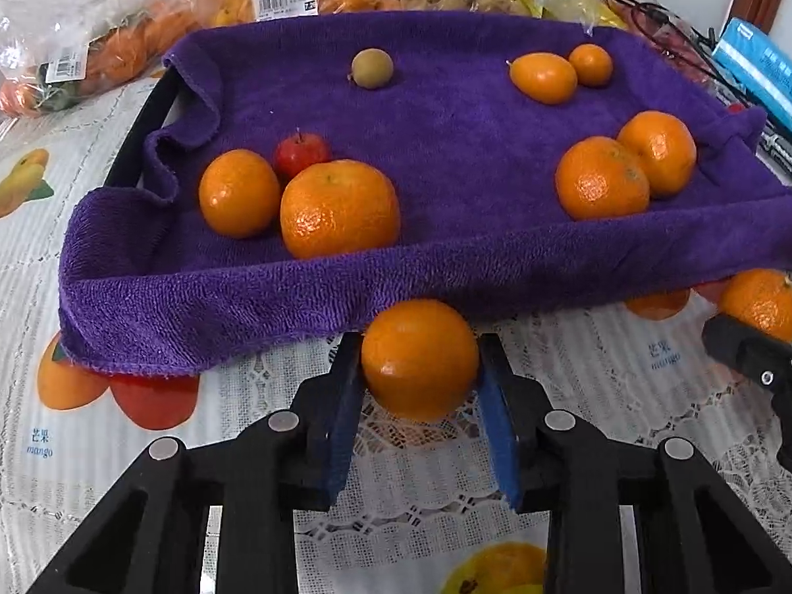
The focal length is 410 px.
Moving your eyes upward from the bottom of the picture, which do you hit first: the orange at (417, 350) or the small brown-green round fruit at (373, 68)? the orange
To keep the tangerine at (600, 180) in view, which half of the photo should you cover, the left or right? left
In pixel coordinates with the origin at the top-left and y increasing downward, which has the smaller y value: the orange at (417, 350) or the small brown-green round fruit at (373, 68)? the small brown-green round fruit
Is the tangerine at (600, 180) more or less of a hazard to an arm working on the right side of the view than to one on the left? more
